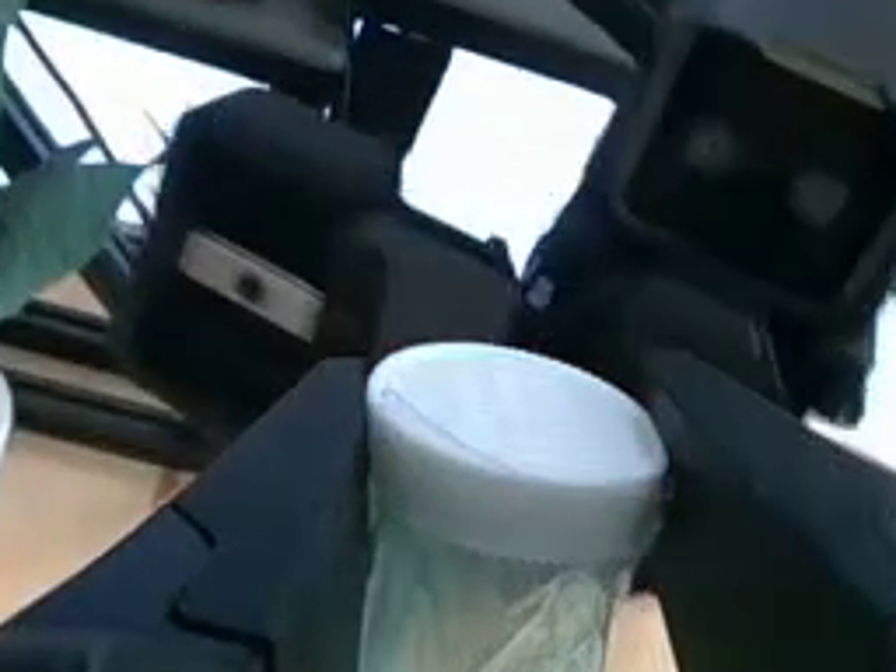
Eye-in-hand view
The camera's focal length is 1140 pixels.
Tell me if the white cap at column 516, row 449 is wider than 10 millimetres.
Yes.

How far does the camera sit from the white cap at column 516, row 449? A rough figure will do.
9 centimetres.

